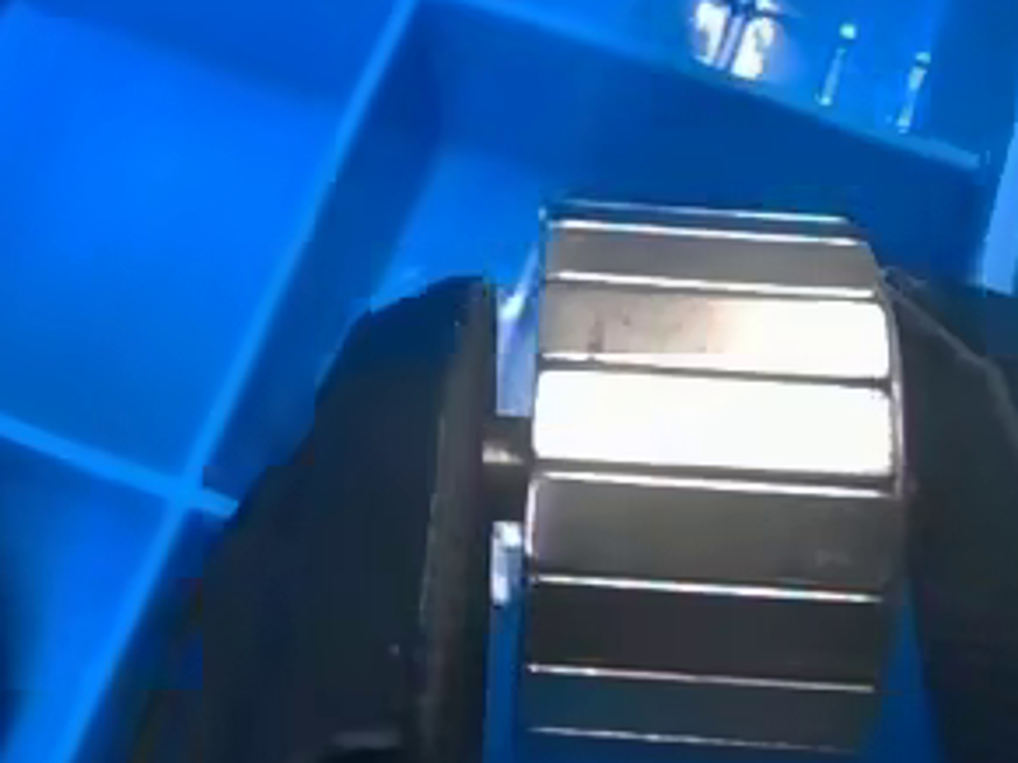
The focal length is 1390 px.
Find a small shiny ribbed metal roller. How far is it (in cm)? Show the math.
Pixel: (715, 456)
Edge pixels: (689, 748), (716, 213)
Apparent size = √((716 − 689)² + (748 − 213)²) = 536 px
True size ≈ 3.6 cm
Depth = focal length × true size / apparent size = 1390 × 3.6 / 536 = 9.3 cm
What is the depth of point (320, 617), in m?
0.065
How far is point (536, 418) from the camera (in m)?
0.088
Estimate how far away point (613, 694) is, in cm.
9.0
